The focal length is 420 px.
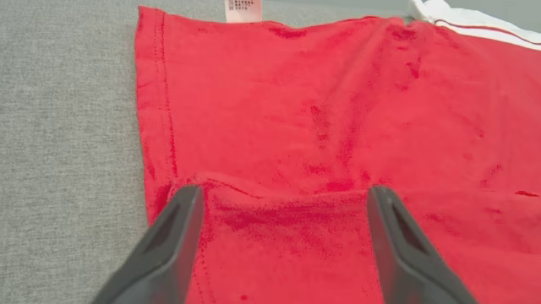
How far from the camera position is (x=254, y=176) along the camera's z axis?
0.21m

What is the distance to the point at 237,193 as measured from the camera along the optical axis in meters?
0.19

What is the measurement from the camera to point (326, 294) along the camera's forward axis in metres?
0.17

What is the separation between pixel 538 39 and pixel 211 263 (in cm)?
37.3

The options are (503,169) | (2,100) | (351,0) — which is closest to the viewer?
(2,100)

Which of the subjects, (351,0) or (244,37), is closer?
(244,37)

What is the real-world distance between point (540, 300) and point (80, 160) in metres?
0.23

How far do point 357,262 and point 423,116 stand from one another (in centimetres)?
12.7

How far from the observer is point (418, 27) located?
309 mm

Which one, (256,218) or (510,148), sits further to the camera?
(510,148)

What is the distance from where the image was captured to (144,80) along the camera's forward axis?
0.23 metres

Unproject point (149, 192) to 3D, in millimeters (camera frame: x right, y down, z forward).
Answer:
(-55, 19, 189)

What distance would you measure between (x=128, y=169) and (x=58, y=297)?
0.218 ft

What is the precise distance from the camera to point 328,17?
0.36 meters

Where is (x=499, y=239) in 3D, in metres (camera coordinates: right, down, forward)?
(0.115, 0.044, 0.205)

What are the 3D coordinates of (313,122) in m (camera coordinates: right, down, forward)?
(0.025, -0.017, 0.243)

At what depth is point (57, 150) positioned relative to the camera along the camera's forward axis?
0.20 m

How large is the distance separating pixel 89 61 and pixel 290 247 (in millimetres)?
165

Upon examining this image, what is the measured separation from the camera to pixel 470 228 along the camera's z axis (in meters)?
0.20

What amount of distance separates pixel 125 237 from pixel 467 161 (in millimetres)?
193

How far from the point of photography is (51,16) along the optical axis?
10.87 inches

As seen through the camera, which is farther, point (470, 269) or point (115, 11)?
point (115, 11)

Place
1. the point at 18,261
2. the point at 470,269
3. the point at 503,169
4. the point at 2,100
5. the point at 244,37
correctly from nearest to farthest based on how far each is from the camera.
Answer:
the point at 18,261
the point at 470,269
the point at 2,100
the point at 503,169
the point at 244,37
